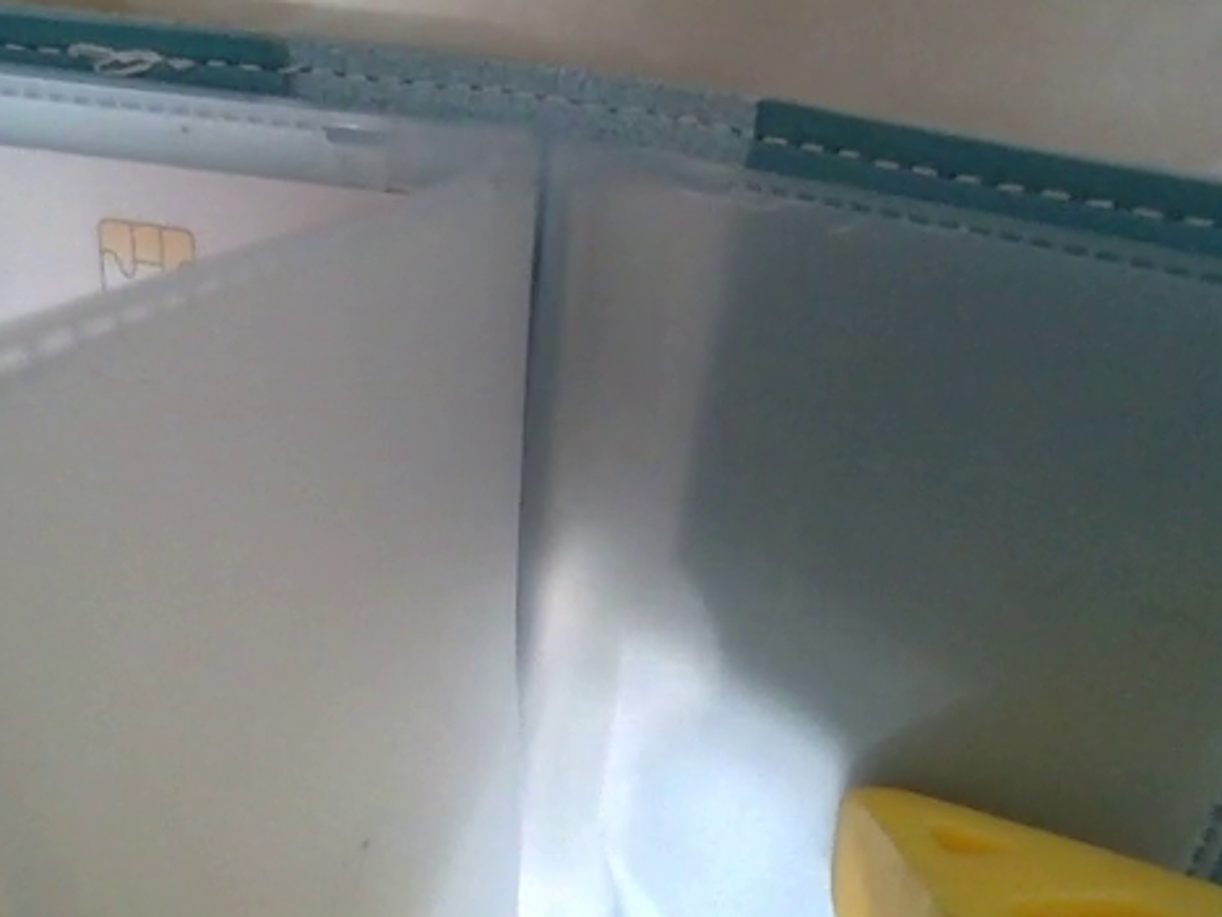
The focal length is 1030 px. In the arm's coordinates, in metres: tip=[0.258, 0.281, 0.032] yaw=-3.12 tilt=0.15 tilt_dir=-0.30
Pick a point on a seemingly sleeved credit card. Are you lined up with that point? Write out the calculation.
Seemingly sleeved credit card: pixel (32, 233)
Going straight down, the gripper lands at: (601, 755)
Error right in the picture ≈ -0.054 m
Error up in the picture ≈ 0.050 m
Picture right, in the arm's axes = (cos(yaw), sin(yaw)) = (cos(-3.12), sin(-3.12)) = (-1.000, -0.022)
Picture up, in the arm's axes = (-sin(yaw), cos(yaw)) = (0.022, -1.000)
Move = error right × picture right + error up × picture up = -0.054 × (-1.000, -0.022) + 0.050 × (0.022, -1.000) = (0.055, -0.049) m
Target = tip + move = (0.258, 0.281) + (0.055, -0.049) = (0.313, 0.232) m
Distance to move = √(0.055² + (-0.049)²) = 0.074 m
Lined up (within 0.02 m)? 0.074 ≥ 0.02, so no
